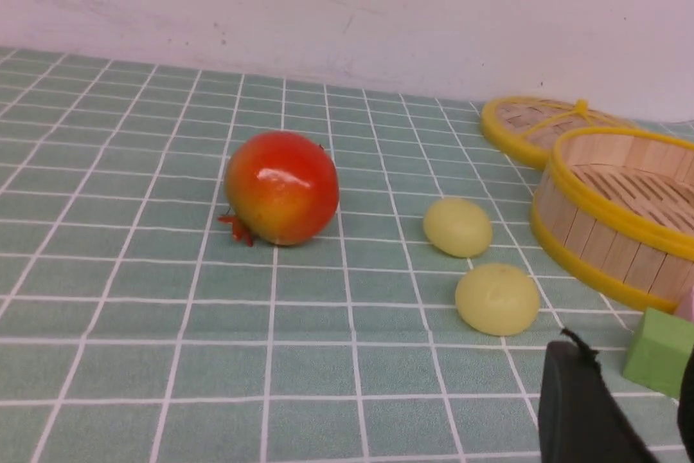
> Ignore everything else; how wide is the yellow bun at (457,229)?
5.5 cm
